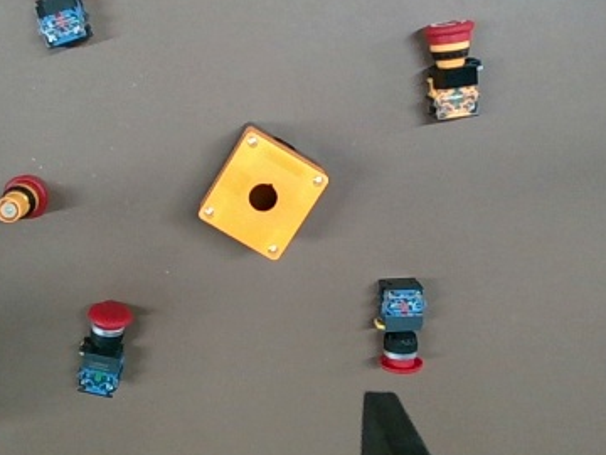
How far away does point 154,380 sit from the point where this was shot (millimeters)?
~599 millimetres
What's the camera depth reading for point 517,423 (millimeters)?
~646 millimetres
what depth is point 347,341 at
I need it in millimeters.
~605 millimetres
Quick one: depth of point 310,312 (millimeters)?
~594 millimetres
